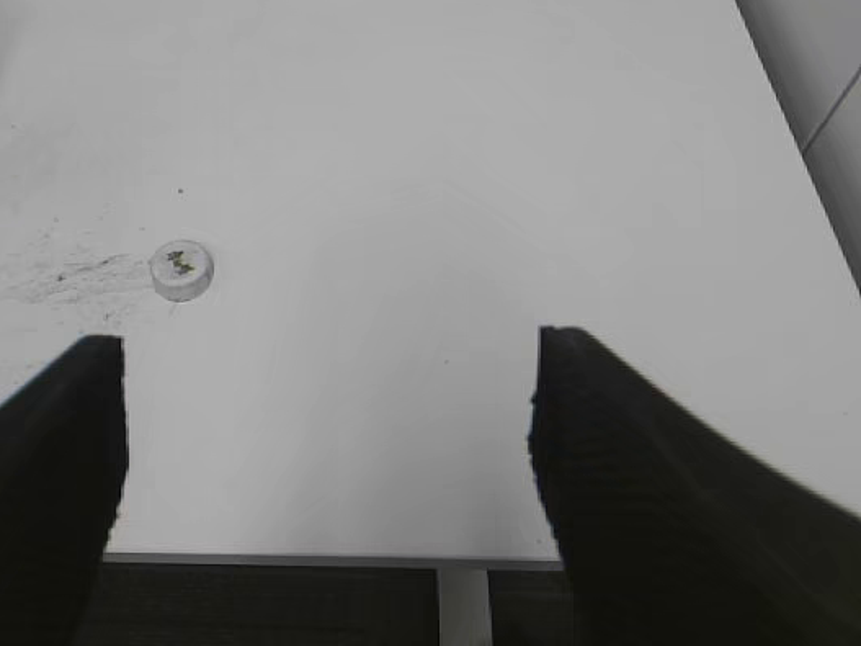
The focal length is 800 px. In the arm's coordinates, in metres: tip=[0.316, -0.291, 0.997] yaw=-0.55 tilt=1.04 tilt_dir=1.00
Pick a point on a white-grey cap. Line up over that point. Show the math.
White-grey cap: pixel (180, 269)
Spot straight below the gripper: (302, 637)
Offset right in the picture ~ -0.061 m
Offset up in the picture ~ 0.159 m
Picture right, in the arm's axes = (cos(yaw), sin(yaw)) = (cos(-0.55), sin(-0.55)) = (0.853, -0.523)
Picture up, in the arm's axes = (-sin(yaw), cos(yaw)) = (0.523, 0.853)
Move = offset right * picture right + offset up * picture up = -0.061 * (0.853, -0.523) + 0.159 * (0.523, 0.853) = (0.031, 0.168) m
Target = tip + move = (0.316, -0.291) + (0.031, 0.168) = (0.347, -0.123) m
Length of the move = sqrt(0.031**2 + 0.168**2) = 0.171 m
Lined up already (within 0.02 m)? 0.171 >= 0.02, so no
